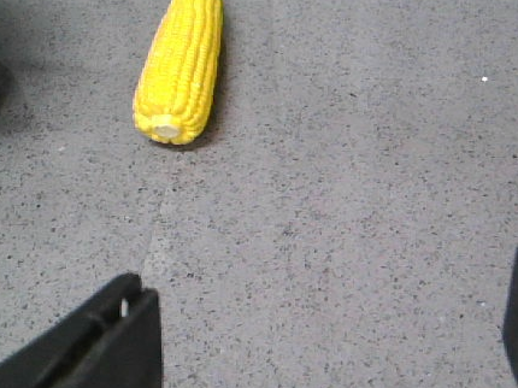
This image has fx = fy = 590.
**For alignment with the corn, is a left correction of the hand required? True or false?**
true

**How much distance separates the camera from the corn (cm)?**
39.3 cm

